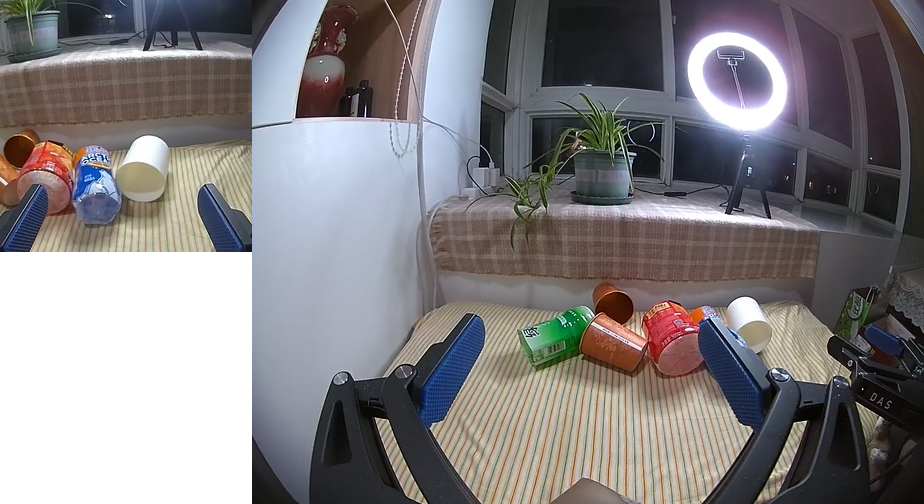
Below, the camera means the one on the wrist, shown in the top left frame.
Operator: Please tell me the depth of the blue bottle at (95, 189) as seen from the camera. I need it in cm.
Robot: 27.8cm
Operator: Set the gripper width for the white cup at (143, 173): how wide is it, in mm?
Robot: 67mm
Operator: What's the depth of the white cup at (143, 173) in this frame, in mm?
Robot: 316mm
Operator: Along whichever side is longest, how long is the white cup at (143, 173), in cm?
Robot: 10.8cm
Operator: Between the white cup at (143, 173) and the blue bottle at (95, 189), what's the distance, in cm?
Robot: 7.4cm
